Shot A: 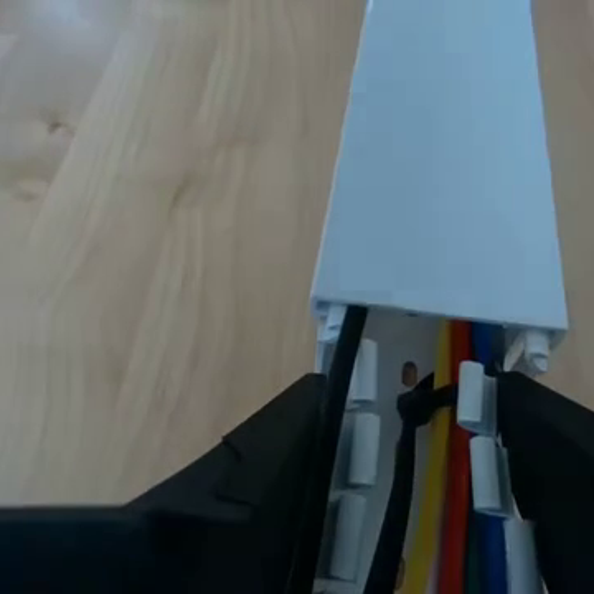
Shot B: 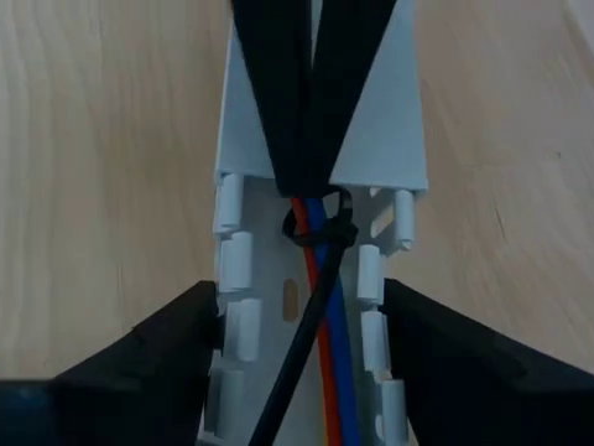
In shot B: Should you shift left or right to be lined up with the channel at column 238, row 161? left
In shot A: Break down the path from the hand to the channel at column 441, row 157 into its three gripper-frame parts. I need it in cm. 1 right, 5 up, 2 forward
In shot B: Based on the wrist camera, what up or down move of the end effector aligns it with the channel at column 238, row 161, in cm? 4 up
